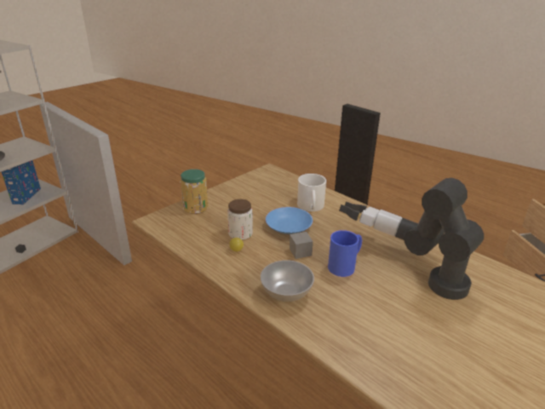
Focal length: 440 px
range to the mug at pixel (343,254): 1.10 m.
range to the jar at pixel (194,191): 1.35 m.
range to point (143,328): 1.90 m.
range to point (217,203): 1.46 m.
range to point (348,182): 2.54 m.
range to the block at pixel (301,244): 1.19 m.
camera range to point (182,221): 1.36 m.
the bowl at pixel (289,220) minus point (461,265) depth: 0.33 m.
